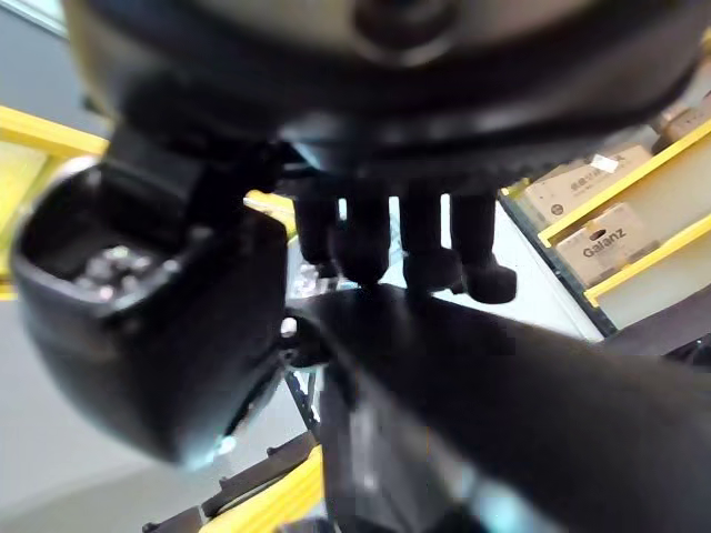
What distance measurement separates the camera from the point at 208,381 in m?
0.07

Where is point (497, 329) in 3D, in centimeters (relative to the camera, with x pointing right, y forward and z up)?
(2.8, 7.2, -1.1)

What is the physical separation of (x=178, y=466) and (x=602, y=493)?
0.07 m

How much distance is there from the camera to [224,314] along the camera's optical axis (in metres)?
0.07

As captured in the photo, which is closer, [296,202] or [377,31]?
[377,31]

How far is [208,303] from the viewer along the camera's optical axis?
2.40 inches

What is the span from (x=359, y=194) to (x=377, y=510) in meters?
0.07

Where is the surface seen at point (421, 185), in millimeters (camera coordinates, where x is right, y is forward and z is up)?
(13, 76, 20)

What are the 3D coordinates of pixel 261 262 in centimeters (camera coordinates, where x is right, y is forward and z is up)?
(-2.1, 6.8, 0.3)

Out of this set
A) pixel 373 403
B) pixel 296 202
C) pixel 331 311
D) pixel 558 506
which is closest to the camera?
pixel 558 506

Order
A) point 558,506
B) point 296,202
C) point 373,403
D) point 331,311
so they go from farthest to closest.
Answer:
point 296,202 → point 331,311 → point 373,403 → point 558,506

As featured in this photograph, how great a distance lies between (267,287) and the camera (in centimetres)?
7.2

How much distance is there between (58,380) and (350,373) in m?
0.05

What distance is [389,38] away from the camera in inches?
1.69

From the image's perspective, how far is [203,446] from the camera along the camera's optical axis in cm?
7.3

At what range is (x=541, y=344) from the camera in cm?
6.4

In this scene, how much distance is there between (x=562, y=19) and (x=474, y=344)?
53mm

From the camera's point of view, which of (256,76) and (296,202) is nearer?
(256,76)

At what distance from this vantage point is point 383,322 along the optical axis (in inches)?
3.32

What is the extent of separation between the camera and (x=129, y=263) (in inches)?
2.13

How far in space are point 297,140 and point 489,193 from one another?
60mm

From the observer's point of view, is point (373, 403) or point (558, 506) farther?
point (373, 403)

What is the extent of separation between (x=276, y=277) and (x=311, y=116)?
36 millimetres
